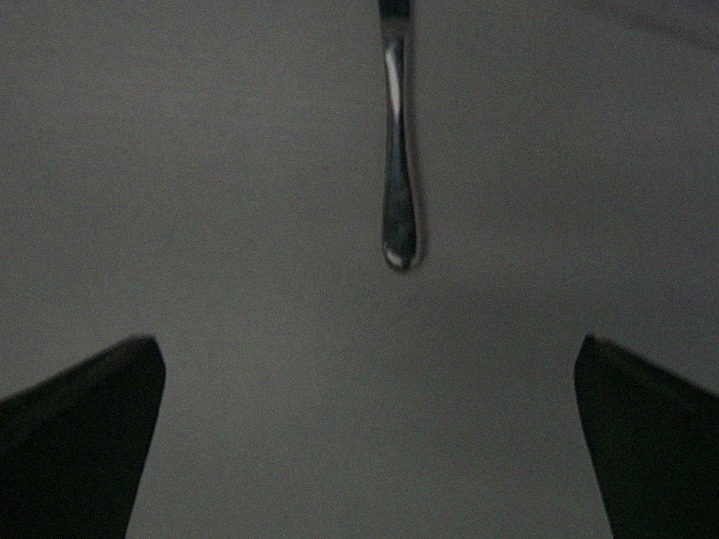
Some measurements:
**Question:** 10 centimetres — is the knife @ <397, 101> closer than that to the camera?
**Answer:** No

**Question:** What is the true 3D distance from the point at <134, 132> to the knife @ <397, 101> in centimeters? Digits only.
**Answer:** 11

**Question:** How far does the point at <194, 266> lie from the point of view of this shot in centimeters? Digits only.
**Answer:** 29

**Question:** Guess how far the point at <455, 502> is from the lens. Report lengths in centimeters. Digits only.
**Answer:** 30

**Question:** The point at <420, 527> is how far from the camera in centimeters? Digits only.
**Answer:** 30

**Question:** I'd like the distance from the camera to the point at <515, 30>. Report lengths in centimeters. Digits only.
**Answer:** 27

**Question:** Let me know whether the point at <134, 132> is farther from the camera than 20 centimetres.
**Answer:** Yes

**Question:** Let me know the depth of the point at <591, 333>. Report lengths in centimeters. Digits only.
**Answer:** 28

